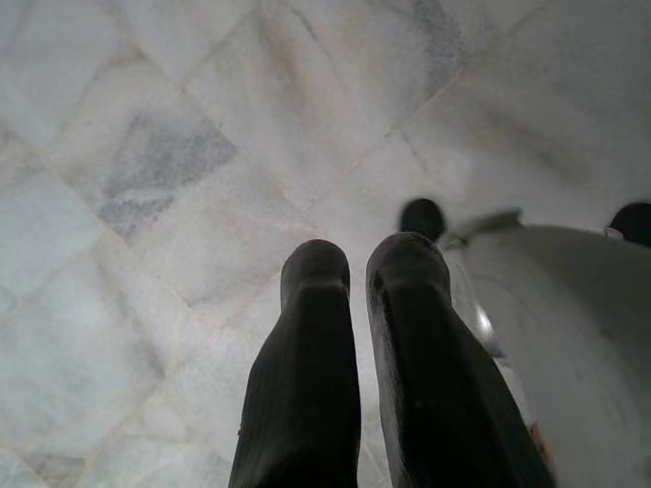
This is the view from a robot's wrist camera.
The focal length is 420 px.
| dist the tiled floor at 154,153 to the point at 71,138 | 14.3 cm. |
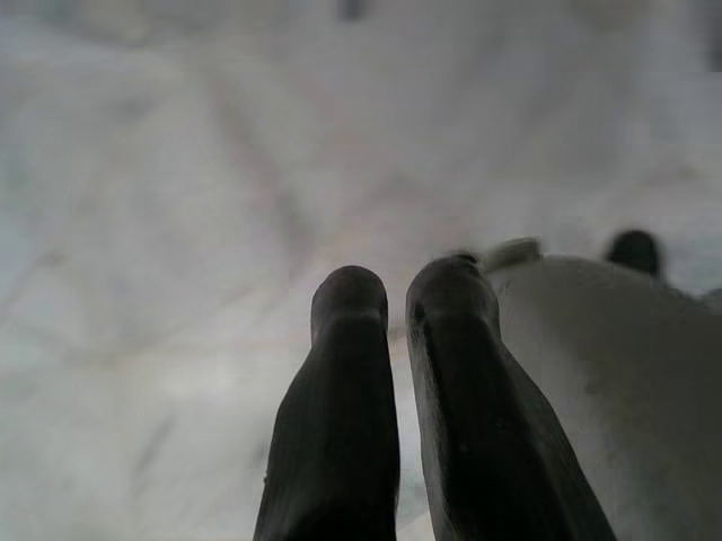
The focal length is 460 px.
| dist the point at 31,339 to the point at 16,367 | 5.6 cm. |
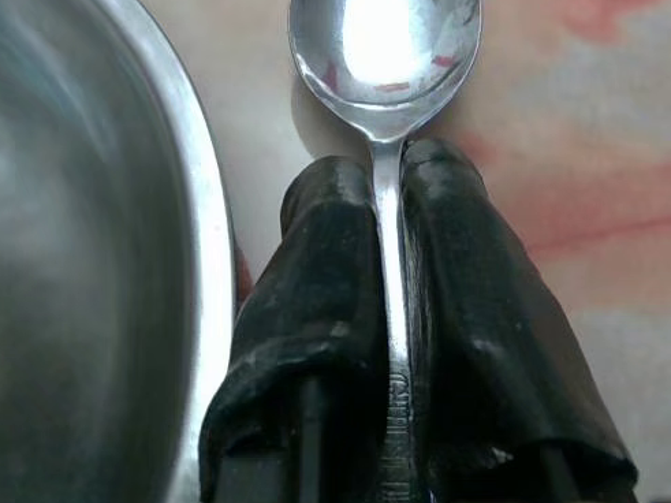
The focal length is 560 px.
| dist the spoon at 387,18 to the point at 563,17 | 4.9 cm. |
